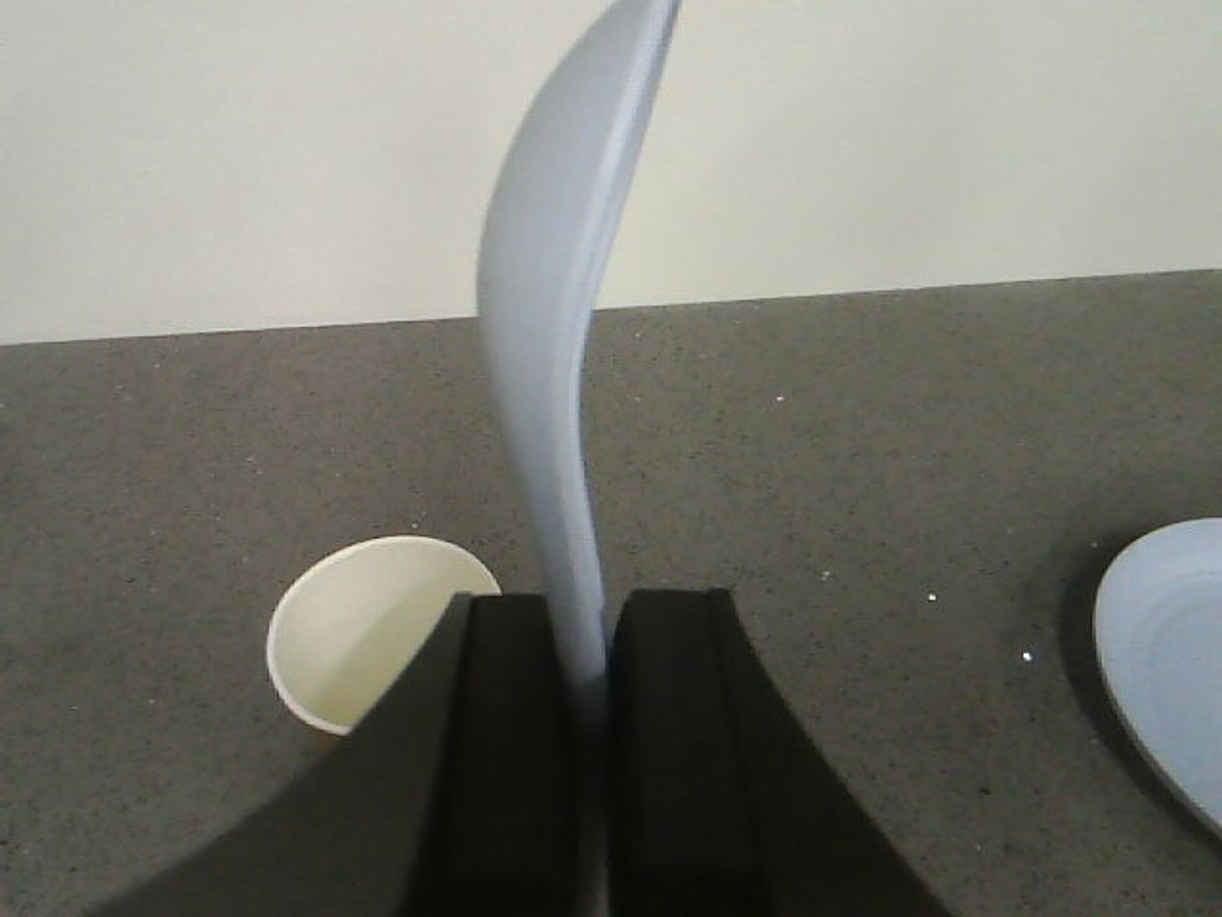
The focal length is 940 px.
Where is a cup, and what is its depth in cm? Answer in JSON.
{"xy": [358, 616], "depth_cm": 40.5}
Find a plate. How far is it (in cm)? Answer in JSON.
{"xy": [1159, 591], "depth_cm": 50.8}
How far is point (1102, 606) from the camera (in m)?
0.490
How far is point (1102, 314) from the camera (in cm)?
74.0
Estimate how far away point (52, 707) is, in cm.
47.7
